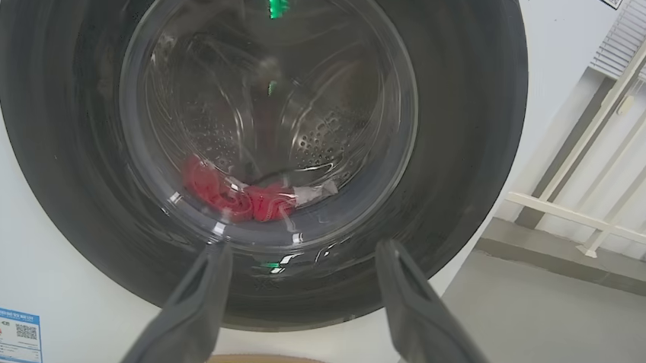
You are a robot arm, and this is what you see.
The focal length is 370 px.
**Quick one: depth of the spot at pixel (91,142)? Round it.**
14 in

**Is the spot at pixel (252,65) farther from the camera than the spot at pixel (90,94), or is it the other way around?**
The spot at pixel (252,65)

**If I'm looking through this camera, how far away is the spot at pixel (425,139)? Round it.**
15 in

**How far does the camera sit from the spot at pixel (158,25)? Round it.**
14 in

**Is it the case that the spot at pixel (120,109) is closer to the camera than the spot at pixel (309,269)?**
Yep

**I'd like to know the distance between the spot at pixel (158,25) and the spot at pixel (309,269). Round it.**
12 in

